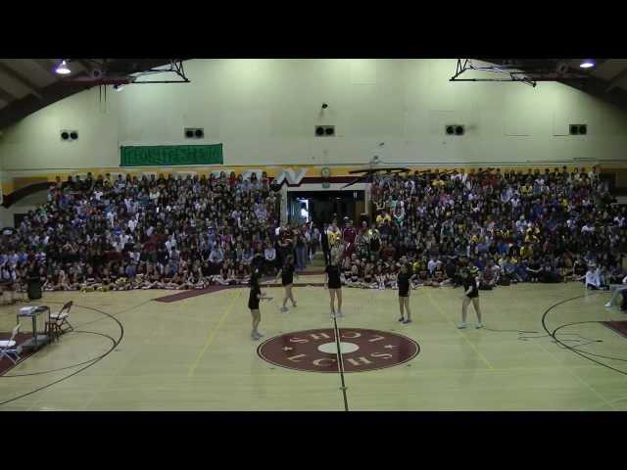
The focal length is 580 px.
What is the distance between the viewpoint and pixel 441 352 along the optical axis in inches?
458

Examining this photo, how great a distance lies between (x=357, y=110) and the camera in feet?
93.6

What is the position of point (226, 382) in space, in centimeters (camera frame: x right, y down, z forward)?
(-151, 256, 1000)

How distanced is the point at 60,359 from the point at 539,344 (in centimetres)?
985

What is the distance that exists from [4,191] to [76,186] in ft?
16.5

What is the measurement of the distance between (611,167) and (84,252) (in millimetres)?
24965

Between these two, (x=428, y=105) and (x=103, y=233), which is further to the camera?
(x=428, y=105)

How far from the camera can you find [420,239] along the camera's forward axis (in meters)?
22.0

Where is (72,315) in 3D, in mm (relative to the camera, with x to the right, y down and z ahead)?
(-6614, 2223, 15828)

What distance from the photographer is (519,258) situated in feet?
68.1

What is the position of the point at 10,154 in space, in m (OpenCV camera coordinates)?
(-15.05, -4.01, 28.56)

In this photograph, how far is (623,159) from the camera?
28.9 meters

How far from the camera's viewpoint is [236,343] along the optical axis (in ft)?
41.4

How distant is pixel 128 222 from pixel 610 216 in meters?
19.7

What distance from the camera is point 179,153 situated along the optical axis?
28297 millimetres

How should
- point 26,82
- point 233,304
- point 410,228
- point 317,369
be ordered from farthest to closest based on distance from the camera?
point 26,82
point 410,228
point 233,304
point 317,369

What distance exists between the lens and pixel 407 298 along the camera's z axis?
46.0 feet

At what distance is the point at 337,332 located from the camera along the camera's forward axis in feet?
44.1

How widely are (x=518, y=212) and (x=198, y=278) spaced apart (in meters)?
13.2

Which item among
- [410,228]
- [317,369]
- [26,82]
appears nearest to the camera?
[317,369]

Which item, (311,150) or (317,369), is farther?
(311,150)

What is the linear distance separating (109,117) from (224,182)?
708 cm

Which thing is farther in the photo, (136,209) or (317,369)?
(136,209)
